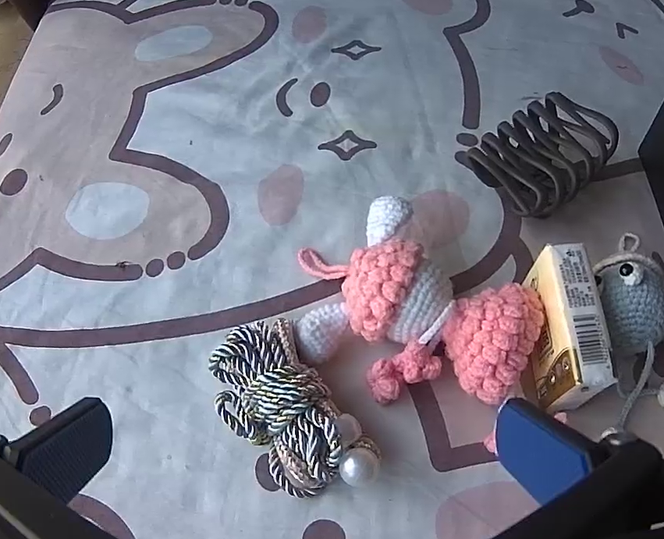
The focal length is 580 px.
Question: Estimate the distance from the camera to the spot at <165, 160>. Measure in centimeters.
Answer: 39.4cm

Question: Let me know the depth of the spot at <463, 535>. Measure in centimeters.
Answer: 27.1cm

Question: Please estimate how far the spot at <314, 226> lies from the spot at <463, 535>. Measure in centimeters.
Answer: 20.1cm

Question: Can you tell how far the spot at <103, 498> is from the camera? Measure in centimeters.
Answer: 28.7cm

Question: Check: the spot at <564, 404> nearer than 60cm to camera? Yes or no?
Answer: yes

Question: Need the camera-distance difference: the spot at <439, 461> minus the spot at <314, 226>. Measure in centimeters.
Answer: -6.9cm

